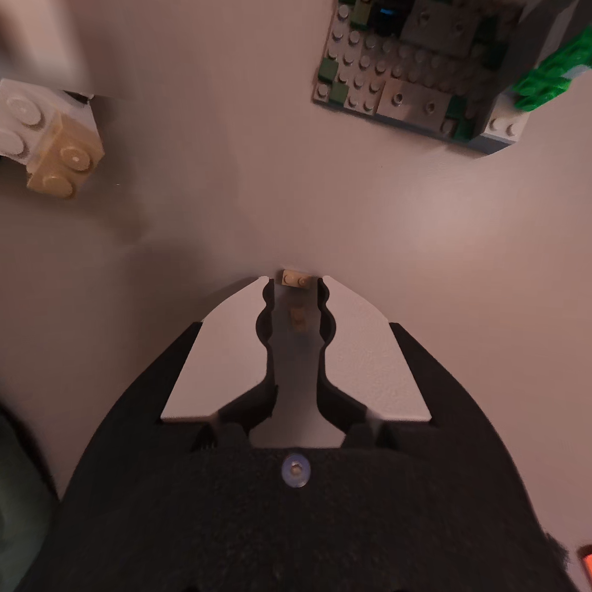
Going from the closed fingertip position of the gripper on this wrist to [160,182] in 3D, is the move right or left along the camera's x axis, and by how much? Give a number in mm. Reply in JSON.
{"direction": "left", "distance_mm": 78}

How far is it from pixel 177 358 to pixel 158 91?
143 millimetres

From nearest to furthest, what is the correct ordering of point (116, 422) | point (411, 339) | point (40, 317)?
point (116, 422)
point (411, 339)
point (40, 317)

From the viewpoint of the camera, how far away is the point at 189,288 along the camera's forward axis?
0.512ft

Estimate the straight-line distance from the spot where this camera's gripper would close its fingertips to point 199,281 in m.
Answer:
0.061

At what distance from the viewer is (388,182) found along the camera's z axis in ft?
0.446

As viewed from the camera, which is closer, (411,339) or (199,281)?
(411,339)

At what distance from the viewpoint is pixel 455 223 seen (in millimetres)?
139

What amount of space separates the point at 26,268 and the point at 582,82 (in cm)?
32.5

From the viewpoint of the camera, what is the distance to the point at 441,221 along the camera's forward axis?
0.139m

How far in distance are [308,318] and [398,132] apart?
113mm

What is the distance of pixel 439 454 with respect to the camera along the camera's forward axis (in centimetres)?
5.6

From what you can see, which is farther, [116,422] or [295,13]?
[295,13]

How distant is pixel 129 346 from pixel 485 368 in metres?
0.233

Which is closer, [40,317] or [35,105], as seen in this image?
[35,105]

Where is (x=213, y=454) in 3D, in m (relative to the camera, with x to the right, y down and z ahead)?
(-0.017, 0.033, 0.052)

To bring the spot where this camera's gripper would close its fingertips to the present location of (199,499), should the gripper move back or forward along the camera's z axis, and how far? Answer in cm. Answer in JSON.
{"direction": "back", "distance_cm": 9.9}

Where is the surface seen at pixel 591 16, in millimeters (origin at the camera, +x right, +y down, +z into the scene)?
(90, -85, 75)

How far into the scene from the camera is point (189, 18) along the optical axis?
0.405ft

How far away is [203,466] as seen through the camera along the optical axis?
50 mm

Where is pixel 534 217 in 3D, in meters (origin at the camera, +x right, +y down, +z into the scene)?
(0.130, -0.043, 0.136)

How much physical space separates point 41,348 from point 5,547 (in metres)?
0.141

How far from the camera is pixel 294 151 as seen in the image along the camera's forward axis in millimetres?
135

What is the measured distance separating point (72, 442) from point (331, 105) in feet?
0.947

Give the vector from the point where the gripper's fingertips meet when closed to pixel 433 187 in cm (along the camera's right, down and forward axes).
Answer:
(7.5, -5.1, -0.9)

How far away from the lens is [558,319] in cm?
14.8

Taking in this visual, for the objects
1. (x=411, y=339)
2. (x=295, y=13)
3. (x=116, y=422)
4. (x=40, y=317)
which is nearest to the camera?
(x=116, y=422)
